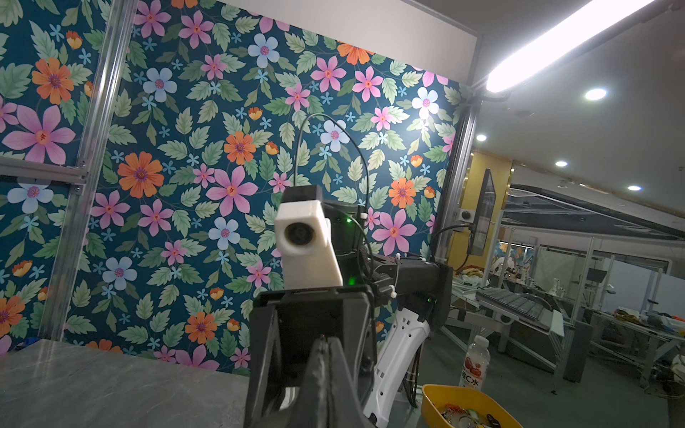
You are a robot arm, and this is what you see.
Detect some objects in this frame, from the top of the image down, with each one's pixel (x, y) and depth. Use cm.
- fluorescent tube light: [597, 16]; 43.3 cm
- clear plastic bottle: [477, 359]; 79.2 cm
- yellow bowl: [435, 397]; 69.8 cm

